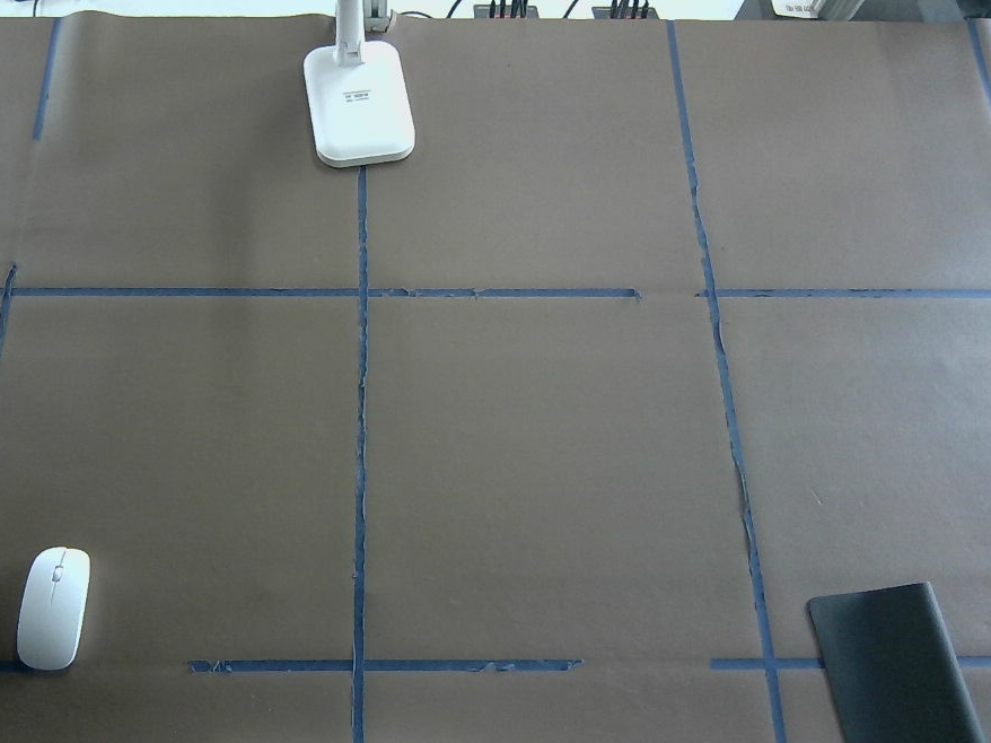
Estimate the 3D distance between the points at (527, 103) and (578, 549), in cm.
56.1
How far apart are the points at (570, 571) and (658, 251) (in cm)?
39.8
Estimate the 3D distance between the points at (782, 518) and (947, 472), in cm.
18.7
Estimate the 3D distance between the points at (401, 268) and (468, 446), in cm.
22.5
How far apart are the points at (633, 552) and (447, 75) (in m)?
0.636
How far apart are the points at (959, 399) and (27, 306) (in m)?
1.042
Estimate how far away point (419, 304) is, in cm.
89.5
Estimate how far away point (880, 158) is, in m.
0.975
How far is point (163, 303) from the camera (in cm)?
89.5
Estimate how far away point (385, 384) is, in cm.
86.0
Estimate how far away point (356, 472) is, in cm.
82.4
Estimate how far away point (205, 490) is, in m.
0.820
